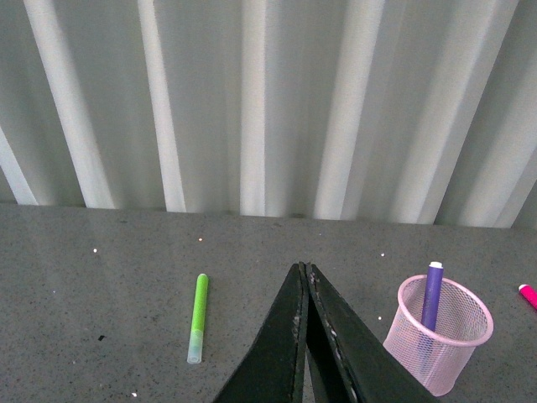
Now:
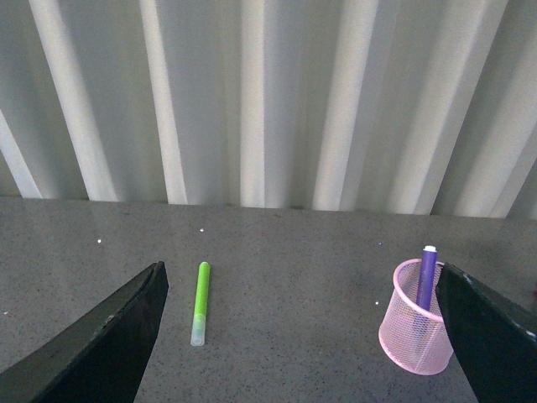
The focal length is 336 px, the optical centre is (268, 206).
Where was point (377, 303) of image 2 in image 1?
[379, 318]
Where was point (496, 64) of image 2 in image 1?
[503, 71]
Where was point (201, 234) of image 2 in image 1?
[200, 244]
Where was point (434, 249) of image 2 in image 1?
[440, 266]
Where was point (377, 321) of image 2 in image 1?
[380, 338]
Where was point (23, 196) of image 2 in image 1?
[19, 203]
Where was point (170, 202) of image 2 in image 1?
[168, 210]
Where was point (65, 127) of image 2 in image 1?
[61, 132]
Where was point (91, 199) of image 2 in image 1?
[87, 206]
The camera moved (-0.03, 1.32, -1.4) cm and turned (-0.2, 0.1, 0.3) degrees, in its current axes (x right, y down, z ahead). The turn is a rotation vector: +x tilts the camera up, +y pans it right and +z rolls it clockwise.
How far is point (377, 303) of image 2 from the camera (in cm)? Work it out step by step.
In image 1: (379, 318)
Lens distortion: small
Corrected for the turn = (379, 318) rotated by (0.2, -0.1, -0.3) degrees = (379, 316)
Parallax in y = 316 - 303 = 13 px
Pixels from centre = 316 - 206 = 110 px
Depth = (focal length * move down - pixels from centre * move ahead) / parallax = (336 * 1.32 - 110 * (-1.4)) / 13 = (443.52 - (-154)) / 13 = 597.52 / 13 = 46.0 cm
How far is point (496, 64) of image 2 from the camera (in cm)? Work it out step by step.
In image 1: (503, 71)
Lens distortion: small
Corrected for the turn = (503, 71) rotated by (0.2, -0.1, -0.3) degrees = (502, 69)
Parallax in x = 502 - 496 = 6 px, too small to triangulate
Depth by eye ~ 54.6 cm
